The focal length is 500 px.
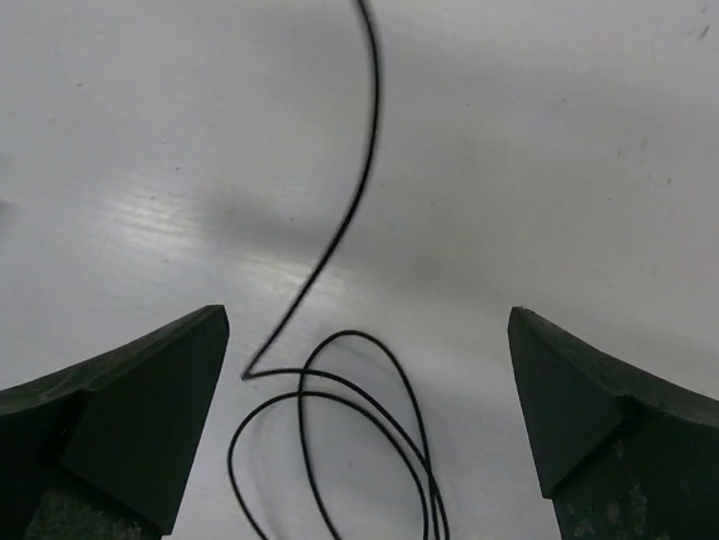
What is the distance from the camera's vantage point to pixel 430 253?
24.7 centimetres

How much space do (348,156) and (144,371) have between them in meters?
0.17

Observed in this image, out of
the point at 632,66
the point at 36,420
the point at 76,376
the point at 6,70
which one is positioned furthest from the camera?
the point at 6,70

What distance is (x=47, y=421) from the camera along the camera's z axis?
0.246 ft

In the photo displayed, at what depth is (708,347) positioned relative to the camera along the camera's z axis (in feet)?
0.76

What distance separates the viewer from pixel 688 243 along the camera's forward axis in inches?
9.30

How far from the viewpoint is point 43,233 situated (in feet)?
0.87

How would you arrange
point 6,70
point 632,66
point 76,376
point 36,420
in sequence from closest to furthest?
1. point 36,420
2. point 76,376
3. point 632,66
4. point 6,70

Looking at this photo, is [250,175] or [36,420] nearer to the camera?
[36,420]

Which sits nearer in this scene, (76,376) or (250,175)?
(76,376)

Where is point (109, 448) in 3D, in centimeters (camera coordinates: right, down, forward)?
(-4.5, 3.2, 9.1)

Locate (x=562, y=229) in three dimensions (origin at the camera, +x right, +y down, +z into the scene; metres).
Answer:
(0.102, -0.020, 0.242)

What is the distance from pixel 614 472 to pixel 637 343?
18.2 cm

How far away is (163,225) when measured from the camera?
26.1 centimetres

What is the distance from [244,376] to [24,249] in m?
0.14

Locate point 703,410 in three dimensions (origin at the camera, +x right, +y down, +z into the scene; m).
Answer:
(0.052, 0.021, 0.072)

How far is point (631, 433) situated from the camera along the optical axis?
0.07 metres

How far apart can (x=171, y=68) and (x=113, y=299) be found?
12.5 centimetres

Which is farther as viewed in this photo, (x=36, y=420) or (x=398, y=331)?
(x=398, y=331)

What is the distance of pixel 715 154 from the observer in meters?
0.24

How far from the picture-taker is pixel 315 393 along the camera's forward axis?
0.805ft

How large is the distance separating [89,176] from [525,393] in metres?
0.24

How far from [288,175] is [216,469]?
151mm
